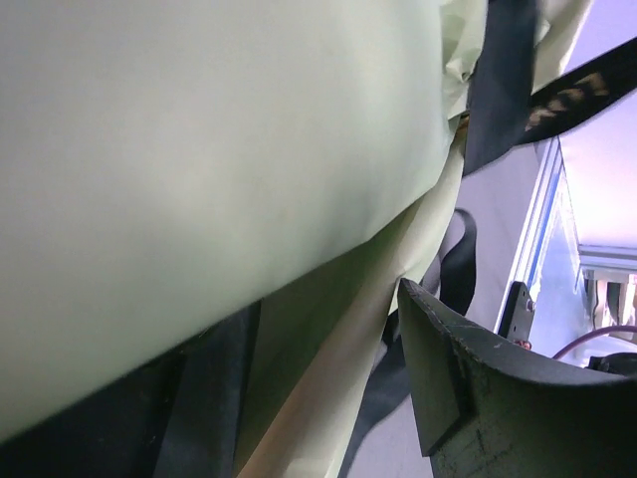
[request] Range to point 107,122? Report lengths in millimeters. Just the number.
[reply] 84
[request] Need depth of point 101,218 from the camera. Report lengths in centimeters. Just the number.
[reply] 8.0
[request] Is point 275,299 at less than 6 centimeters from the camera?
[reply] No
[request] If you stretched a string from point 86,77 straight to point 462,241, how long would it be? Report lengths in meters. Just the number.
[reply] 0.265
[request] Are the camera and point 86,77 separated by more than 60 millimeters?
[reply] Yes
